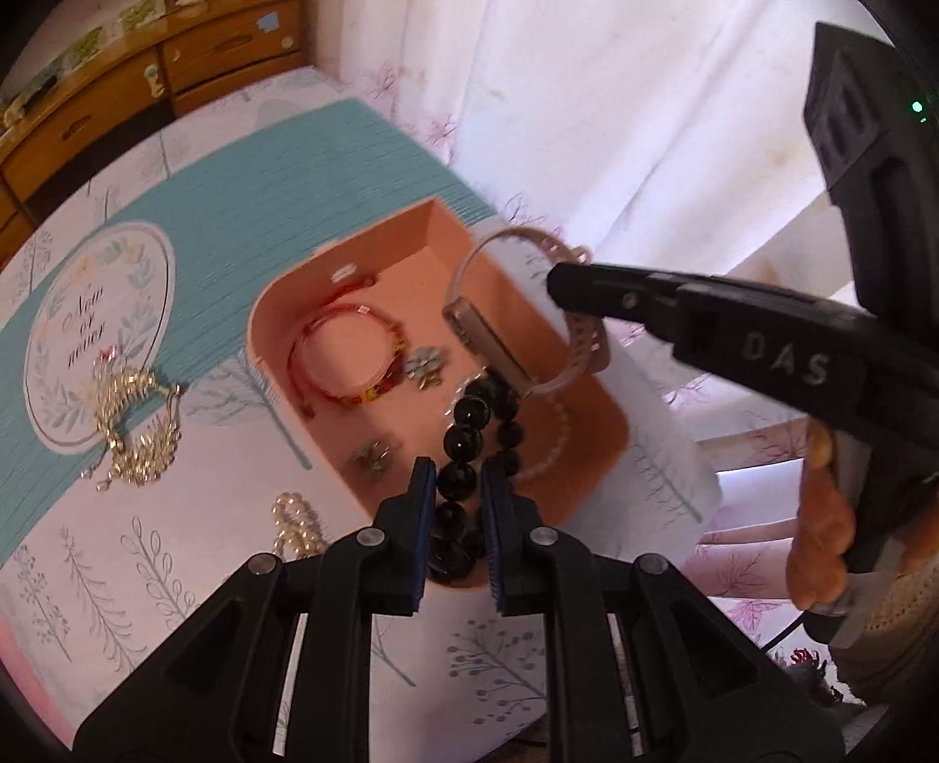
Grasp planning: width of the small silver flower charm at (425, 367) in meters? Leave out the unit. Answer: 0.021
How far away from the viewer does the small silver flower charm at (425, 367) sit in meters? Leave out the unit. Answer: 0.202
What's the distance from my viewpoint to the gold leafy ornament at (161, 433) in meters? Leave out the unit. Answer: 0.160
